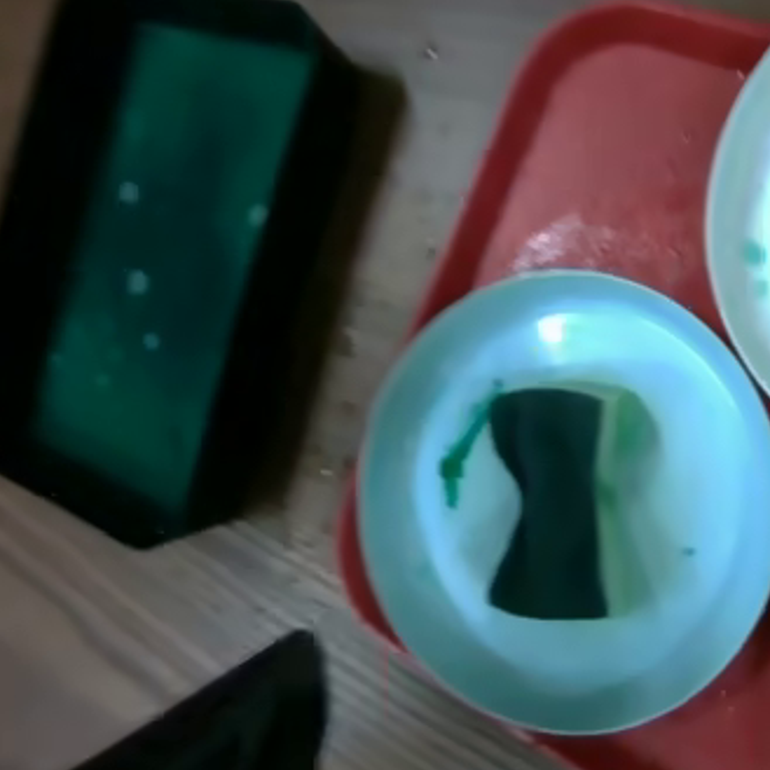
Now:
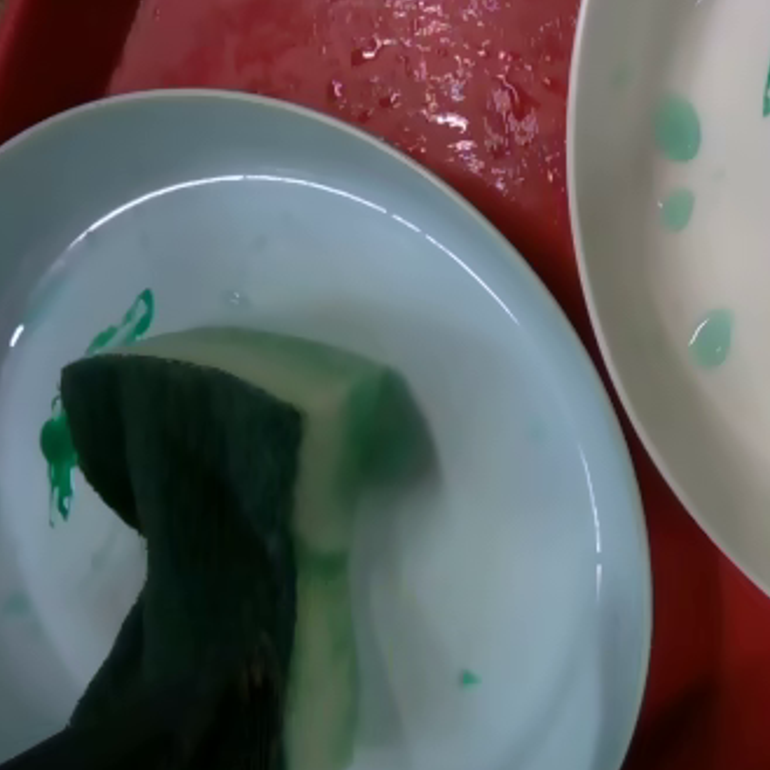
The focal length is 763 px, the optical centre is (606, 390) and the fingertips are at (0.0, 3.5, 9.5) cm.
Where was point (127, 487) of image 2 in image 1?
[516, 456]
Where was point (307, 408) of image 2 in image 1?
[604, 399]
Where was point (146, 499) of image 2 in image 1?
[529, 457]
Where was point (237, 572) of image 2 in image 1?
[572, 489]
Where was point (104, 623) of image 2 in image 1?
[477, 568]
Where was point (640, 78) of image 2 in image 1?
[734, 234]
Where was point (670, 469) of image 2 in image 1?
out of view
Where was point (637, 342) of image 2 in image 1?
[754, 350]
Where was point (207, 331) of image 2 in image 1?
[536, 387]
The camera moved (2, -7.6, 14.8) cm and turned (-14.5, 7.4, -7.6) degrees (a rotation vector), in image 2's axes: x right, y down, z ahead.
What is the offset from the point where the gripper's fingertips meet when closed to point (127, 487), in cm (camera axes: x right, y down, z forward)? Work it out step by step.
Same point in image 1: (516, 456)
Lens distortion: small
Corrected for the turn = (516, 456) rotated by (14.5, -7.4, 7.6) degrees = (417, 241)
Disparity in x = 417 - 127 = 290 px
Pixels from centre = 417 - 606 = -189 px
Depth = (focal length * move right - pixels from centre * move ahead) / disparity = (763 * 2 - (-189) * 14.8) / 290 = (1526 - (-2797.2)) / 290 = 4323.2 / 290 = 14.9 cm
Right of the camera = (x - centre x) * depth / focal length = (127 - 606) * 14.9 / 763 = -9.4 cm
Down from the camera = (y - centre y) * depth / focal length = (487 - 390) * 14.9 / 763 = 1.9 cm
Offset = (right, down, depth) - fingertips = (-9.4, 1.9, 14.9) - (0.0, 3.5, 9.5) = (-9.4, -1.6, 5.4) cm
Between the fingers? no
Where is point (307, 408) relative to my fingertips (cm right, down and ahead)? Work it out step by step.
Same point in image 1: (604, 399)
Lens distortion: small
Corrected for the turn = (604, 399) rotated by (14.5, -7.4, 7.6) degrees = (515, 195)
Disparity in y = 195 - 408 = -213 px
Pixels from centre = 195 - 390 = -195 px
Depth = (focal length * move down - pixels from centre * move ahead) / disparity = (763 * (-7.6) - (-195) * 14.8) / (-213) = (-5798.8 - (-2886)) / (-213) = -2912.8 / (-213) = 13.7 cm
Right of the camera = (x - centre x) * depth / focal length = (307 - 606) * 13.7 / 763 = -5.4 cm
Down from the camera = (y - centre y) * depth / focal length = (408 - 390) * 13.7 / 763 = 0.3 cm
Offset = (right, down, depth) - fingertips = (-5.4, 0.3, 13.7) - (0.0, 3.5, 9.5) = (-5.4, -3.2, 4.2) cm
Between the fingers? no
